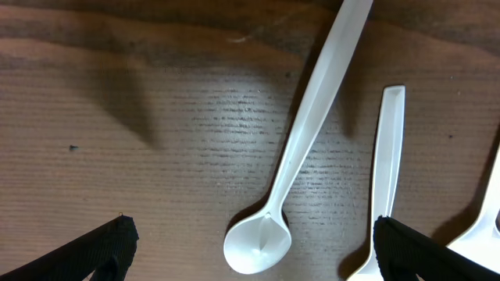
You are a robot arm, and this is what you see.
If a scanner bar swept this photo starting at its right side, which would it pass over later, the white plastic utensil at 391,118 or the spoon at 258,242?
the spoon
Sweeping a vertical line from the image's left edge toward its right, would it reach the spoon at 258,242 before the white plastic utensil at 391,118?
yes
